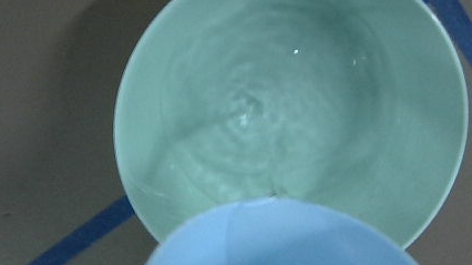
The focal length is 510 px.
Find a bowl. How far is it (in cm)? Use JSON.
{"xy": [296, 75], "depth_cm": 20.7}
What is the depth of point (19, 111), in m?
0.212
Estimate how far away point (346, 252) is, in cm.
15.7
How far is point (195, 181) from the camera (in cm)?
21.1
